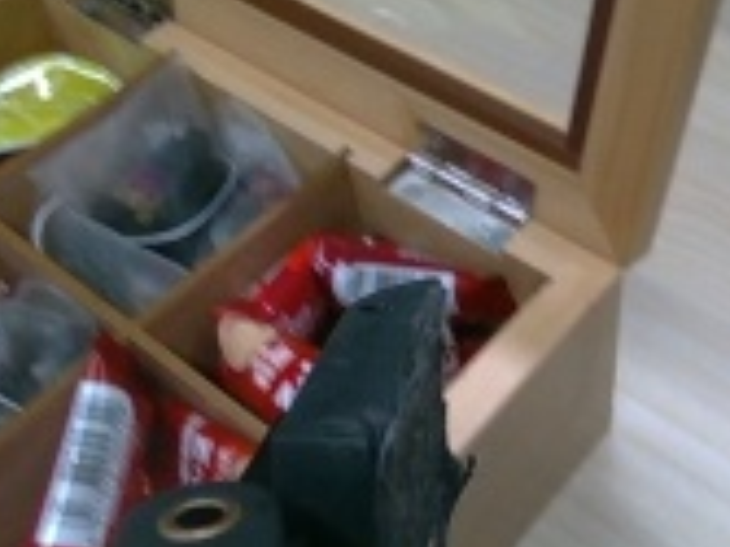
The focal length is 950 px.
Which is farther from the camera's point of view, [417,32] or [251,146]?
[251,146]

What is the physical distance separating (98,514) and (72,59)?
0.572ft

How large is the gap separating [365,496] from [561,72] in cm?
17.3

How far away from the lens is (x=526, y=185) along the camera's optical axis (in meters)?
0.228

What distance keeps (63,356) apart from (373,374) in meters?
0.164

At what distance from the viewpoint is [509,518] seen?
9.49 inches

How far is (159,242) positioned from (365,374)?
19.4cm

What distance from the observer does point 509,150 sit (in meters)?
0.227

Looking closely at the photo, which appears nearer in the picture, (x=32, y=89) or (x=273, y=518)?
(x=273, y=518)

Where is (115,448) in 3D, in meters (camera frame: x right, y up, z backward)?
(-0.051, -0.037, -0.212)

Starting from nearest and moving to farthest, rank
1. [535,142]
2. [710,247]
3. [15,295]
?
[535,142], [15,295], [710,247]

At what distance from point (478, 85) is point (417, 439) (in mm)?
168

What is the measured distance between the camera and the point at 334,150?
0.254m

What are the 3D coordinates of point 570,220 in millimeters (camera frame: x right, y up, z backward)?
(49, 13, -222)

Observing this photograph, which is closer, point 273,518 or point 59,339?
point 273,518

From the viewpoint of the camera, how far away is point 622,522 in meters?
0.253

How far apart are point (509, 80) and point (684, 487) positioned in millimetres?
123

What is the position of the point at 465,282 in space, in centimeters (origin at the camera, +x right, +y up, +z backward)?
(2.4, -0.2, -22.5)

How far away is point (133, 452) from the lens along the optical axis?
214mm

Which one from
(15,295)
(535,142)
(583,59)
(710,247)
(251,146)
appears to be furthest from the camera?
(710,247)

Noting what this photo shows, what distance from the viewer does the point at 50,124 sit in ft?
0.934

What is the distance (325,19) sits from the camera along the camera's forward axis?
0.262 meters

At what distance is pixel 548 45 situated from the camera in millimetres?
226
